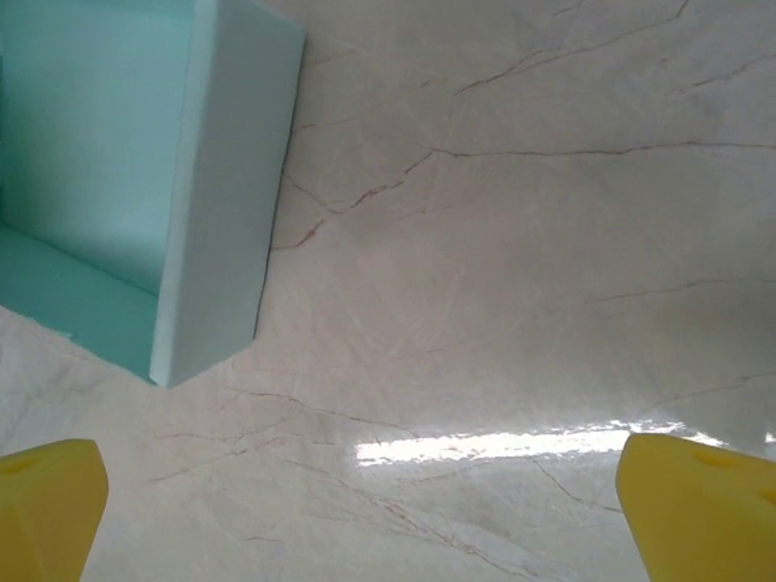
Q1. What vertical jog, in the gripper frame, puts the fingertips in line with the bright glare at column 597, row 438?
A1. Move 1 inch down.

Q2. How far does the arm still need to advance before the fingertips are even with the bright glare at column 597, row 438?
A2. 1 inch.

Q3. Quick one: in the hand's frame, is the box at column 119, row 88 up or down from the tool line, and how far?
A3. Up 2 inches.

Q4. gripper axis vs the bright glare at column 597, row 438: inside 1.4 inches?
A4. No.

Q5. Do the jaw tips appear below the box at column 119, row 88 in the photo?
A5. Yes.

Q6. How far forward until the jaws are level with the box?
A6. 5 inches.

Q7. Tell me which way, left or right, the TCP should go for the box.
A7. Left.

